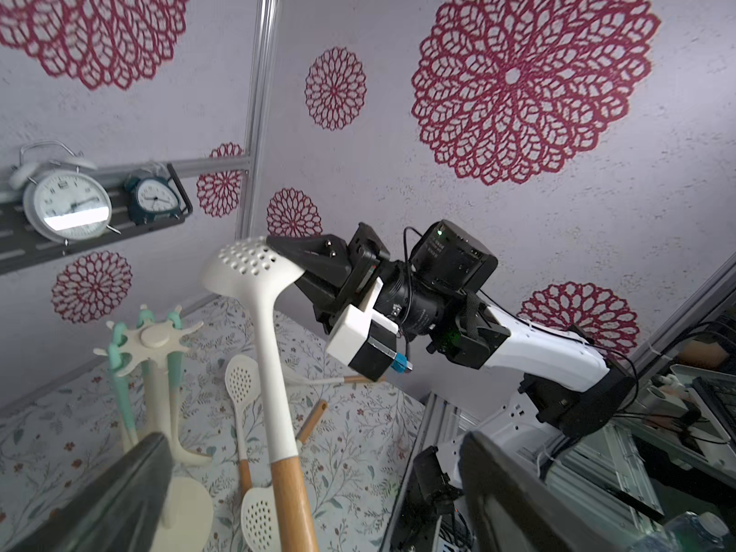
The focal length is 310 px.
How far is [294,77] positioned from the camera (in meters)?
0.770

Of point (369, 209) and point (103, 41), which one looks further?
point (369, 209)

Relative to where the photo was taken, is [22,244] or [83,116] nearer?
[22,244]

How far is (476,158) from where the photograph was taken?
2.294ft

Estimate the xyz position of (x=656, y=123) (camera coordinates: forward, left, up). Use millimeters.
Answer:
(601, -482, 242)

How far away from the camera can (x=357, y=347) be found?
8.11 inches

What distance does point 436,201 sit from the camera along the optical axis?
0.759 m

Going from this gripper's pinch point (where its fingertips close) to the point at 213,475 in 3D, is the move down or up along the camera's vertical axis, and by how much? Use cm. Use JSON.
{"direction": "down", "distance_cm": 30.8}

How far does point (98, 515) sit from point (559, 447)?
2.029 feet

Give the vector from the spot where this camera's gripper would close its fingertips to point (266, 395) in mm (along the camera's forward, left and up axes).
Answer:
(72, 43, -13)

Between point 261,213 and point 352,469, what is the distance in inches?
28.57

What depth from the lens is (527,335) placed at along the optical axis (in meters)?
0.377

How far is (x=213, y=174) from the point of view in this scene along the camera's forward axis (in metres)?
0.775

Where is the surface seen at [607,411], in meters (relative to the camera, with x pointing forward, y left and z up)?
(0.474, -0.319, -0.173)

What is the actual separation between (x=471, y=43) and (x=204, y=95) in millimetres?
568

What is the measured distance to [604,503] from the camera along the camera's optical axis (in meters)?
0.851

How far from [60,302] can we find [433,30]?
921 millimetres

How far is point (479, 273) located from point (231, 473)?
57.7 cm

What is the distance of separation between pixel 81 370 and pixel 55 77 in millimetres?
570

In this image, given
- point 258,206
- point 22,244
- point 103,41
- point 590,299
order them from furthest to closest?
point 258,206
point 590,299
point 103,41
point 22,244

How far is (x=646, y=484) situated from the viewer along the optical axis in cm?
97.2

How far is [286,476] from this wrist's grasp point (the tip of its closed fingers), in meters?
0.067

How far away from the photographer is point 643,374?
2.320 feet

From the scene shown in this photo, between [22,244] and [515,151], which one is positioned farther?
[515,151]

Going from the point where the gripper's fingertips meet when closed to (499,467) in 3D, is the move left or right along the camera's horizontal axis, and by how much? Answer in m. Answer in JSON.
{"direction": "right", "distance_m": 0.046}

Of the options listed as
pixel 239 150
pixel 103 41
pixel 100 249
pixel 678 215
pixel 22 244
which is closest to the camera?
pixel 22 244

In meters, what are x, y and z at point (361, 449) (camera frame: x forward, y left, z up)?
(0.714, 0.020, -0.372)
